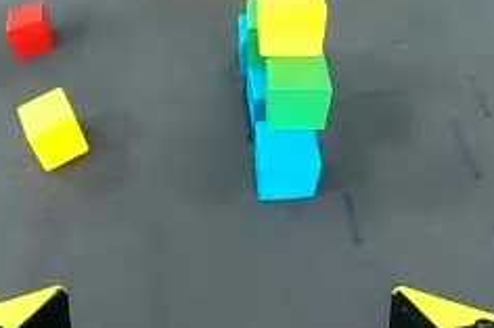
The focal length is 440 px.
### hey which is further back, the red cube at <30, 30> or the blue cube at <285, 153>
the red cube

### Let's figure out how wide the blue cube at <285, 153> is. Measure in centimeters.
3.1 centimeters

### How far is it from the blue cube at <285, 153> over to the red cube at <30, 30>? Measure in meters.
0.217 meters

